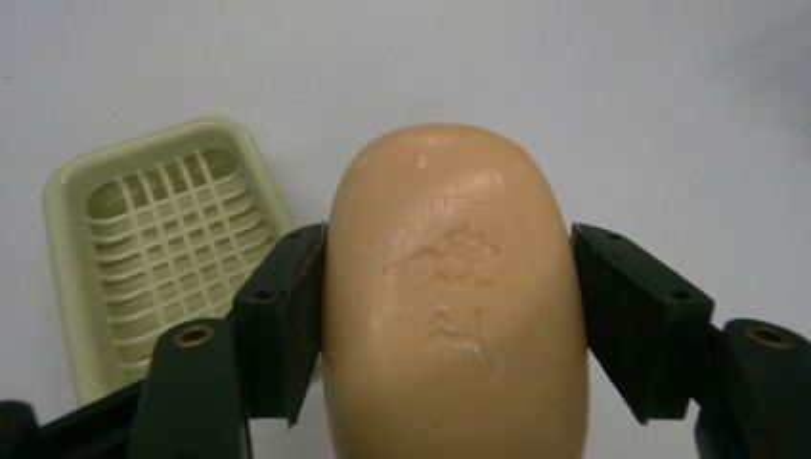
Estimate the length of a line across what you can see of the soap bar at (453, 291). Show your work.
Actual size ≈ 5.3 cm
Opposite edges: (324, 291), (578, 291)
Size in pixels = 578 − 324 = 254 px
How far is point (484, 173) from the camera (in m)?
0.09
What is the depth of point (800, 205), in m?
0.23
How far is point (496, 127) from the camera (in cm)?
24.6
